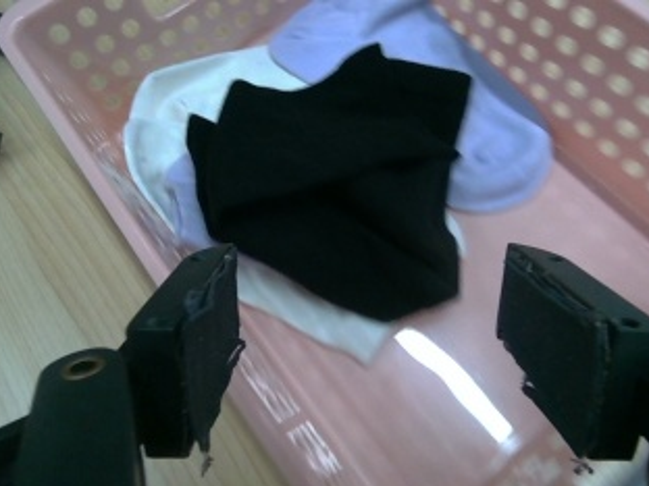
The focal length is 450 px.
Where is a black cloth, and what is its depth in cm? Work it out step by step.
Pixel: (323, 160)
Endpoints: (196, 171), (445, 186)
Span in the image = √((445 − 196)² + (186 − 171)²) = 249 px
Actual span ≈ 12.4 cm
Depth = focal length × actual span / span in the image = 450 × 12.4 / 249 = 22.4 cm
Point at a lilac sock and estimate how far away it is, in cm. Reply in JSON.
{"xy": [504, 144], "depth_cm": 24.1}
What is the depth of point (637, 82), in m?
0.19
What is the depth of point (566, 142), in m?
0.24
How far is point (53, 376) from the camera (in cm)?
6.4
